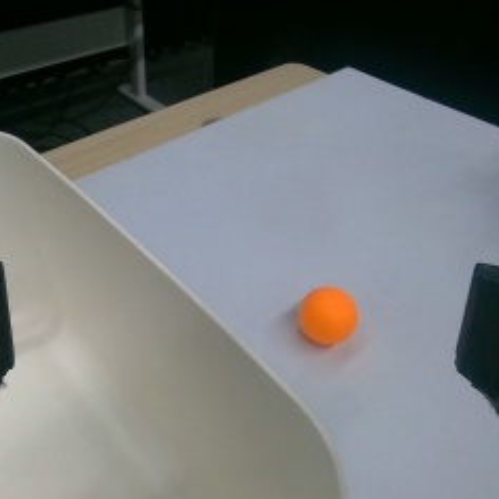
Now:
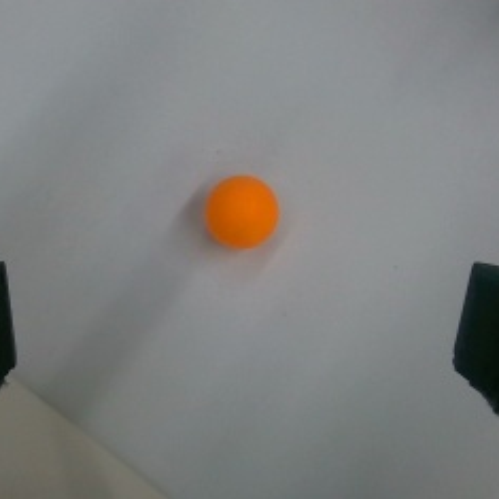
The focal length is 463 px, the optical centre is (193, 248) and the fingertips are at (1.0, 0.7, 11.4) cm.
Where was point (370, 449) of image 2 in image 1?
out of view
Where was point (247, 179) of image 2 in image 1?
[333, 289]
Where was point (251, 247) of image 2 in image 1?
[335, 344]
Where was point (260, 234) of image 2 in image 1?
[342, 331]
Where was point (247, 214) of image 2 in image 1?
[330, 312]
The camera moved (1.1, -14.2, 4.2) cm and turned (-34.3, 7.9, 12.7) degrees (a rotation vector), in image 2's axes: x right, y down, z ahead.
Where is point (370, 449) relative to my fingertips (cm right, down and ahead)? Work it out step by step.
Match in image 1: out of view, so can't triangulate
Depth ~ 25.4 cm
Right of the camera = (x - centre x) * depth / focal length = (370 - 193) * 25.4 / 463 = 9.7 cm
Down from the camera = (y - centre y) * depth / focal length = (449 - 248) * 25.4 / 463 = 11.0 cm
From the fingertips = (right, down, depth) - fingertips = (9.7, 11.0, 25.4) - (1.0, 0.7, 11.4) = (8.7, 10.3, 14.0) cm
Between the fingers? no
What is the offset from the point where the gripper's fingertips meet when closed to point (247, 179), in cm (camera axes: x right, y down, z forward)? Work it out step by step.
Match in image 1: (333, 289)
Lens distortion: small
Corrected for the turn = (333, 289) rotated by (34.3, -7.9, -12.7) degrees = (253, -36)
Disparity in y = -36 - 179 = -215 px
Pixels from centre = -36 - 248 = -284 px
Depth = (focal length * move down - pixels from centre * move ahead) / disparity = (463 * (-14.2) - (-284) * 4.2) / (-215) = (-6574.6 - (-1192.8)) / (-215) = -5381.8 / (-215) = 25.0 cm
Right of the camera = (x - centre x) * depth / focal length = (247 - 193) * 25.0 / 463 = 2.9 cm
Down from the camera = (y - centre y) * depth / focal length = (179 - 248) * 25.0 / 463 = -3.7 cm
From the fingertips = (right, down, depth) - fingertips = (2.9, -3.7, 25.0) - (1.0, 0.7, 11.4) = (1.9, -4.4, 13.6) cm
Between the fingers? no
